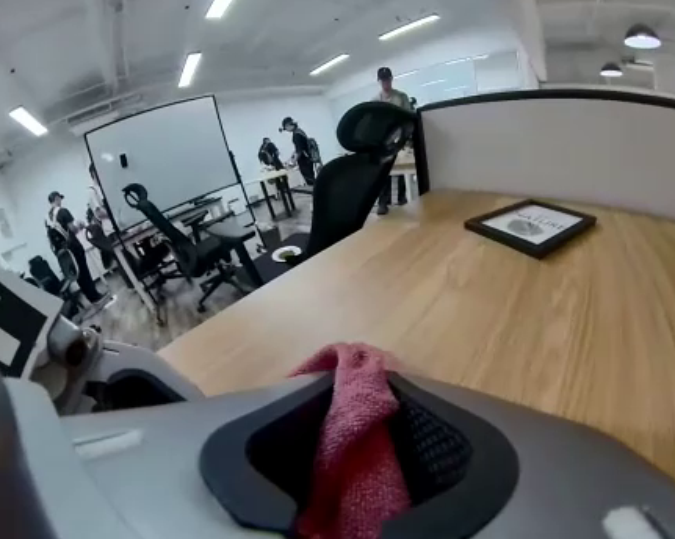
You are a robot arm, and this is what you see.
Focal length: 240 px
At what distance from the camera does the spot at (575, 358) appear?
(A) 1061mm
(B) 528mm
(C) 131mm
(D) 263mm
C

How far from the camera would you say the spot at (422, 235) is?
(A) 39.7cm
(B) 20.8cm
A

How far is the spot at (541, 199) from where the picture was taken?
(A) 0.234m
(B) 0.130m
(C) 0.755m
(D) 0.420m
D

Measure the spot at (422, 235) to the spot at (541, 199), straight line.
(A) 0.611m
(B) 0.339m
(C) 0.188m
B

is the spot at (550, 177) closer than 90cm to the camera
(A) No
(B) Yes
B

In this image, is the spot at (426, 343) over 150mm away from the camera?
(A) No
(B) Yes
B

